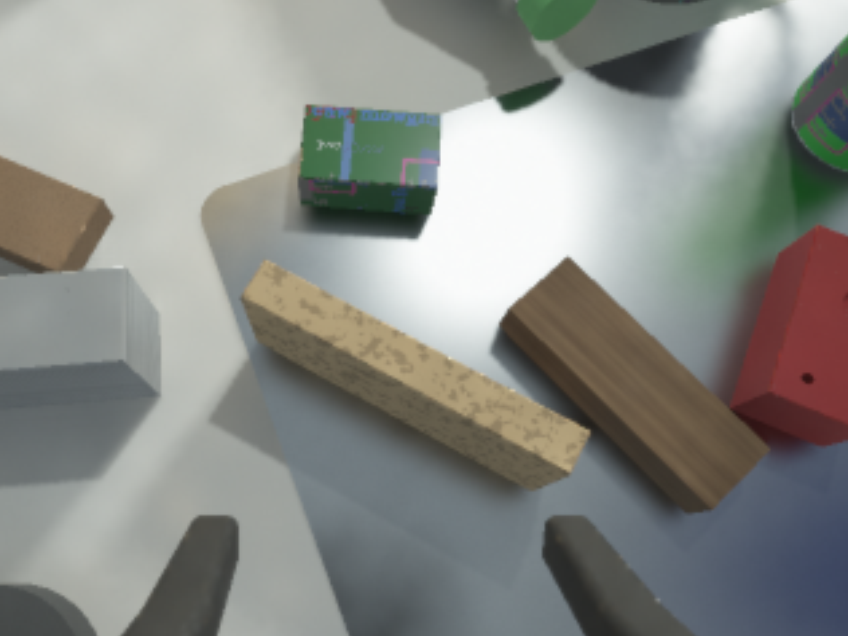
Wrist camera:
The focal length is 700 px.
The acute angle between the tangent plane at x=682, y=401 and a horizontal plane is 0 deg.
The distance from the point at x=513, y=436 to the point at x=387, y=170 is 119 mm.
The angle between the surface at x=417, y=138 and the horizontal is 0 deg.
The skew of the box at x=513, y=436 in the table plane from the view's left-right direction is 28 deg.
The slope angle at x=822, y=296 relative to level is 0 deg.
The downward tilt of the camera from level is 69 deg.
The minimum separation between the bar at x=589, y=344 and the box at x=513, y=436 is 22 mm.
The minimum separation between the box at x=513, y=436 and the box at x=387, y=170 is 47 mm.
